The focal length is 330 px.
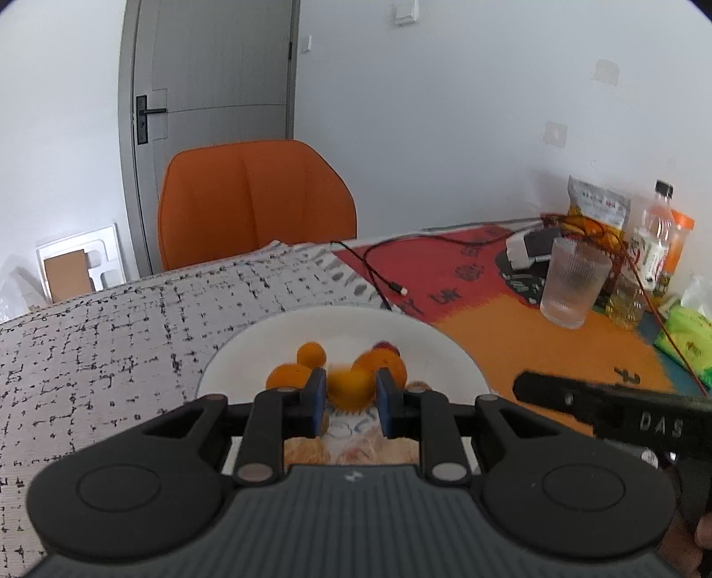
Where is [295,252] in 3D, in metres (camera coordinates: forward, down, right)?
(0.492, -0.068, -0.087)

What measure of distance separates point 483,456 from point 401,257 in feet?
1.480

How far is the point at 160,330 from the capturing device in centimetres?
30.3

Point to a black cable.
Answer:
[373, 271]

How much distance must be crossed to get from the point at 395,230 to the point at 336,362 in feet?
2.973

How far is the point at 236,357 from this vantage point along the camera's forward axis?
241 millimetres

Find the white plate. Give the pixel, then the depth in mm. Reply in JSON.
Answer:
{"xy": [249, 351], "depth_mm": 251}

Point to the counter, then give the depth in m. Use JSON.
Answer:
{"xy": [111, 320], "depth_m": 0.308}

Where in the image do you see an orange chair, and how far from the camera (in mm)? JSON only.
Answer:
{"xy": [253, 200], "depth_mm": 715}

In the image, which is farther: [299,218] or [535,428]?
[299,218]

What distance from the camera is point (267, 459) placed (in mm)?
64

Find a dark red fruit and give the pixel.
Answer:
(382,346)

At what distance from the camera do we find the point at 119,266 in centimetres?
130.4

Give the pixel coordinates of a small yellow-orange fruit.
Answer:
[349,389]

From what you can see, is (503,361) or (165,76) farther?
(165,76)

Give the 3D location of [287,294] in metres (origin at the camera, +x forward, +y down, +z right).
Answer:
(0.385, -0.003, -0.077)

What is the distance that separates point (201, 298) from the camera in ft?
1.172

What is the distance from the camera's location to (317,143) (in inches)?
54.64

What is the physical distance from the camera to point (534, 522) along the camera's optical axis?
0.133ft

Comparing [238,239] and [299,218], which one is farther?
[299,218]

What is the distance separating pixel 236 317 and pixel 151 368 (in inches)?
4.25

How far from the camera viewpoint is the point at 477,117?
28.18 inches

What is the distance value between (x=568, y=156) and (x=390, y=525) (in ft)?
2.497
